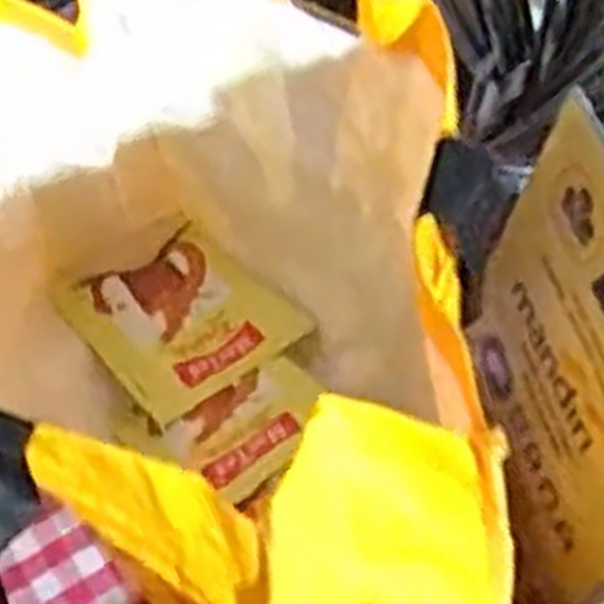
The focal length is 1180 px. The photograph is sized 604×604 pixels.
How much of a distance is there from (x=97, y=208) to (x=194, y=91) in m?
0.127

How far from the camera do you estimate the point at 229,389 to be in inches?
22.32

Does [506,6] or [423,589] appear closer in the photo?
[423,589]

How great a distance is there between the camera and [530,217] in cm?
50.2

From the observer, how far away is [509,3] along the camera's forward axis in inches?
22.96

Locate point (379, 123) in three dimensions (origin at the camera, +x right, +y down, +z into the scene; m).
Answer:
(0.030, -0.070, 0.460)

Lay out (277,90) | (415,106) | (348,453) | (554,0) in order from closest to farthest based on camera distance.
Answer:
(348,453) → (415,106) → (277,90) → (554,0)

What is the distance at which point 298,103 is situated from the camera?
1.602 ft

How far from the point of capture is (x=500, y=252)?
527 mm

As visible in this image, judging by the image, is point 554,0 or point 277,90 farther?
point 554,0

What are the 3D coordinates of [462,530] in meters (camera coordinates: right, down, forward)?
(0.052, 0.074, 0.392)

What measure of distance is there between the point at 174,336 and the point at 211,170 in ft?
0.307

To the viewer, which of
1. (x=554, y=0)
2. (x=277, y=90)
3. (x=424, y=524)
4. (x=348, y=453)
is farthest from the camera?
(x=554, y=0)

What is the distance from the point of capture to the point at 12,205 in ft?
1.780

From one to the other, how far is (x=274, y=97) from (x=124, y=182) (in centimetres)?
13.9

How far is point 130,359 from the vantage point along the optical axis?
58.6 cm

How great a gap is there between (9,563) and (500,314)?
0.859ft

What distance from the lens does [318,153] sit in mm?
514

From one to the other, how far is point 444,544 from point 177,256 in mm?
274

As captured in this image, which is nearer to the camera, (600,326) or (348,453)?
(348,453)

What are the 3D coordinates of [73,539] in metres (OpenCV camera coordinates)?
(-0.112, 0.116, 0.581)

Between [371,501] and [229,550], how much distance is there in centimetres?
5.2

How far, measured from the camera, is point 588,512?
0.504m
